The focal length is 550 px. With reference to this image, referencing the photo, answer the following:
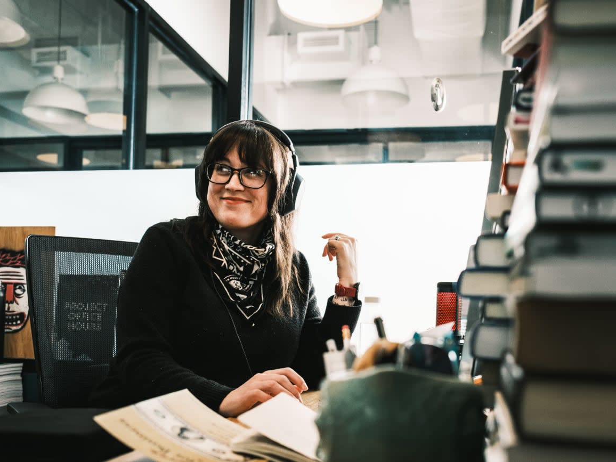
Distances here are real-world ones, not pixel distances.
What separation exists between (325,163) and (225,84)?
0.63 metres

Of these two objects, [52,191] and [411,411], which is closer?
[411,411]

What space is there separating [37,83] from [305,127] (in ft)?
4.69

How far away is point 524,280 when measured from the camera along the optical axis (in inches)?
14.5

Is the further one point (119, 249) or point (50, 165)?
point (50, 165)

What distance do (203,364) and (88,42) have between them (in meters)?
2.23

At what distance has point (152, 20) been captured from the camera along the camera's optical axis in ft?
9.11

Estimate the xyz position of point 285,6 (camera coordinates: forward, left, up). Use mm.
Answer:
(2303, 95, 935)

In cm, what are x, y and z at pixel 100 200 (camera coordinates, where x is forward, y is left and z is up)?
(246, 93, 14)

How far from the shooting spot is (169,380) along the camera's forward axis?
1110 millimetres

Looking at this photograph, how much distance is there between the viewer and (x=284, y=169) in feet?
5.18

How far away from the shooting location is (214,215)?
1538mm

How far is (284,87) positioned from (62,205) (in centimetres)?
115

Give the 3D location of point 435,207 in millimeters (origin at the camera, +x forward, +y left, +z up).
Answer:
(2233, -509, 94)

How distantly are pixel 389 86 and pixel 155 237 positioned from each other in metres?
1.44

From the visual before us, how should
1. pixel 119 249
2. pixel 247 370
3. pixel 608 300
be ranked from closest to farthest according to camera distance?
1. pixel 608 300
2. pixel 247 370
3. pixel 119 249

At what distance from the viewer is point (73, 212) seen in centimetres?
247

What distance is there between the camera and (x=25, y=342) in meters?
2.39

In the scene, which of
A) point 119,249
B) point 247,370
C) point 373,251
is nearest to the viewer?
point 247,370

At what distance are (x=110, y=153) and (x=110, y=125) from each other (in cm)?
19

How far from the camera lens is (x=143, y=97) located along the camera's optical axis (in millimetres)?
2755

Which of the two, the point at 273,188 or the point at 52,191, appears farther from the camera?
the point at 52,191

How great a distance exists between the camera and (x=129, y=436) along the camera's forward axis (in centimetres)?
48
